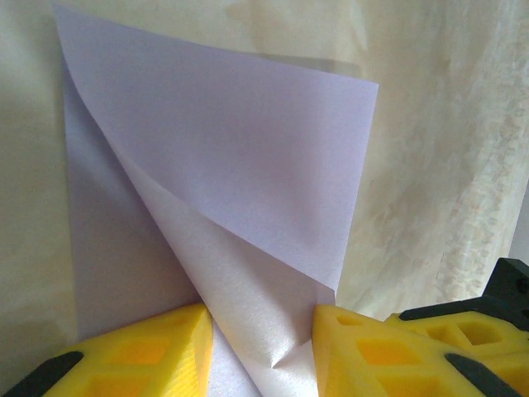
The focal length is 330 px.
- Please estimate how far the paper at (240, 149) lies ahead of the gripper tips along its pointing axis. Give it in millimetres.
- 12 mm
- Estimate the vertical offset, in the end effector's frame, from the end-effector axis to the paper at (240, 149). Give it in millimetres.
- up by 47 mm
